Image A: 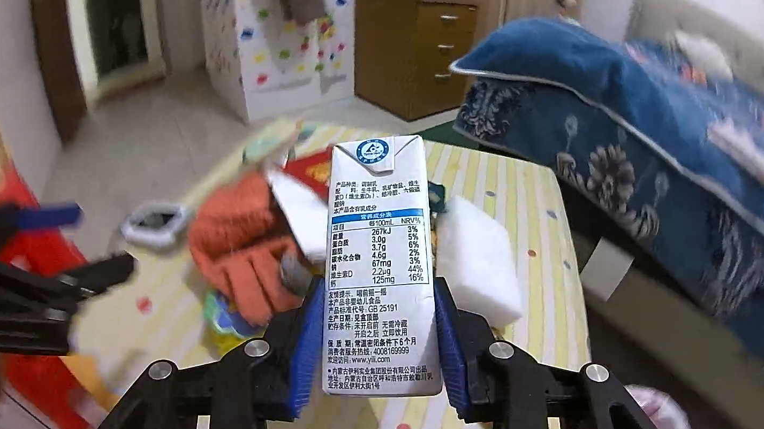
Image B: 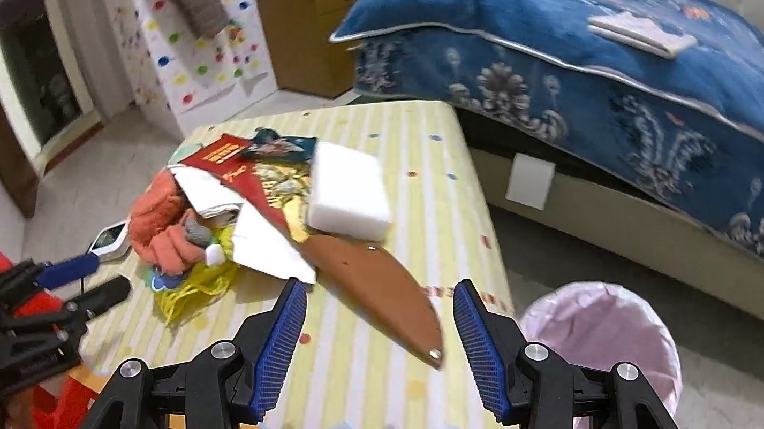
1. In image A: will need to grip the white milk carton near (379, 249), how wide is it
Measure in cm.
Somewhere near 3.9 centimeters.
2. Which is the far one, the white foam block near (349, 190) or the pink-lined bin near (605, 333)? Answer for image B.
The pink-lined bin is further.
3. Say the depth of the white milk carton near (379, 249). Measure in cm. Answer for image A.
Around 11.8 centimeters.
